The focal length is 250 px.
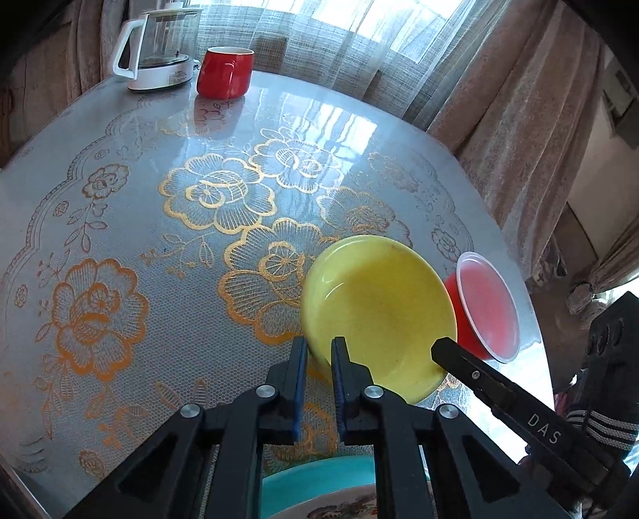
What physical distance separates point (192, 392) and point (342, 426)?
0.336ft

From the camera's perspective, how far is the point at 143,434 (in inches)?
3.79

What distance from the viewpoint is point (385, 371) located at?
6.45 inches

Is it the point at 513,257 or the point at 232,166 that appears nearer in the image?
the point at 232,166

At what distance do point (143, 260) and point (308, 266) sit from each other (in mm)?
132

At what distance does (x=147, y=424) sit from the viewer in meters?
0.101

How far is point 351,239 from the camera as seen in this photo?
0.547 ft

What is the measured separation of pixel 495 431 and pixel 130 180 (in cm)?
47.0

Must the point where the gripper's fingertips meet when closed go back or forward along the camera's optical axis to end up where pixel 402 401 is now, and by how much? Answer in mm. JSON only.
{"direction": "back", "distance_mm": 59}

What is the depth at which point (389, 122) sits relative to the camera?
488 millimetres

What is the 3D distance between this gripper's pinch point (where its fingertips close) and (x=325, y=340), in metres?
0.032

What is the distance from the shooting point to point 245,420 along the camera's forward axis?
0.063 m

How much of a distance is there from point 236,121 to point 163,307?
0.269 m

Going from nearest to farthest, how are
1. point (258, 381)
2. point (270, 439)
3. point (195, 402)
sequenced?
point (270, 439), point (195, 402), point (258, 381)

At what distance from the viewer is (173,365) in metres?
0.126

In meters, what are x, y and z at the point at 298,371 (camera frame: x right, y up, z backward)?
(-0.007, -0.037, -0.092)

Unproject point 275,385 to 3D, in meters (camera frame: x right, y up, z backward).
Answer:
(-0.015, -0.040, -0.084)

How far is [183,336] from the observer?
0.451 feet

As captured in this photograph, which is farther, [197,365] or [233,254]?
[233,254]

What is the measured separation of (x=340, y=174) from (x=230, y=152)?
0.443ft

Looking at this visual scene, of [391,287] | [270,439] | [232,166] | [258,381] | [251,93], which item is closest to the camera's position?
[270,439]

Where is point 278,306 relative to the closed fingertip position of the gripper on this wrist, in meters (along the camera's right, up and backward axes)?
(-0.027, 0.015, -0.042)

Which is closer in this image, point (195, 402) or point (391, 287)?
point (195, 402)

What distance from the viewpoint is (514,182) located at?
61.5 cm

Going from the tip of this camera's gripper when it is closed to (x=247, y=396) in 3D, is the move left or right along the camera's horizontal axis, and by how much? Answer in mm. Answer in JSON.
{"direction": "left", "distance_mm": 24}

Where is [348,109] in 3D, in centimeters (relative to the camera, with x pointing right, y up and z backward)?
(6.7, 36.8, -43.7)

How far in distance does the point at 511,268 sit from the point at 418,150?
317 millimetres
